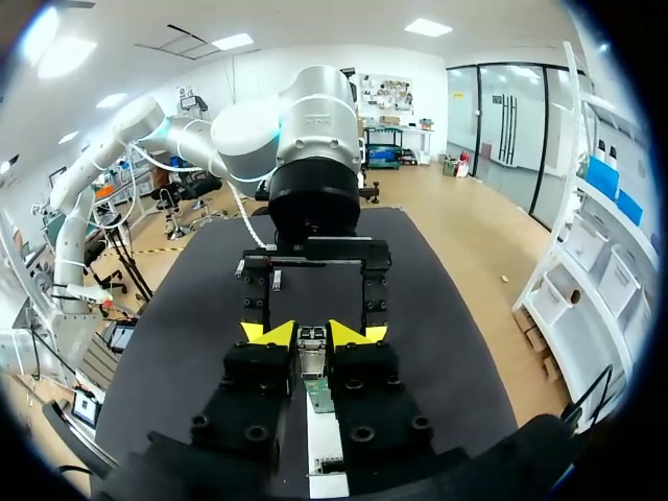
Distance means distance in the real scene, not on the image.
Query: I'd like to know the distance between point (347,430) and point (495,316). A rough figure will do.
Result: Measured in 3D, the distance from point (347,430) to point (495,316) is 153 cm.
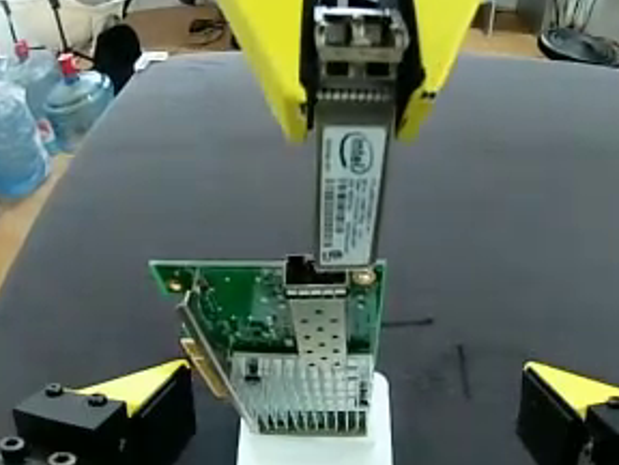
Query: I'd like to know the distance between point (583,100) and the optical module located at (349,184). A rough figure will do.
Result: Measured in 3D, the distance from point (583,100) to the optical module located at (349,184) is 47 cm.
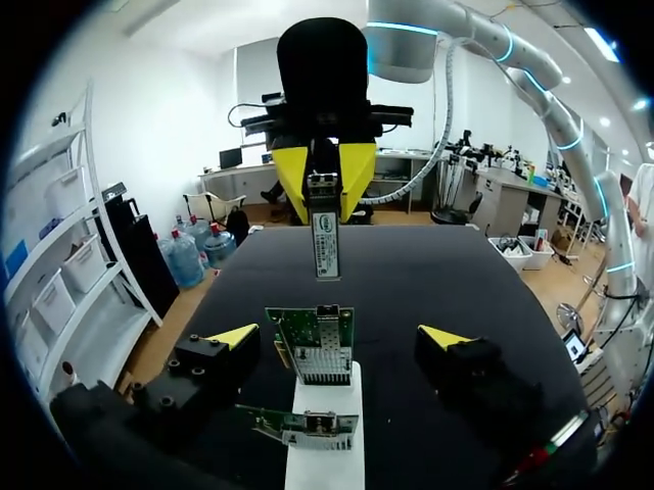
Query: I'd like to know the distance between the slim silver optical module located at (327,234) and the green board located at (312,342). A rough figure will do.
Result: Measured in 3D, the distance from the slim silver optical module located at (327,234) to the green board located at (312,342) is 10 cm.
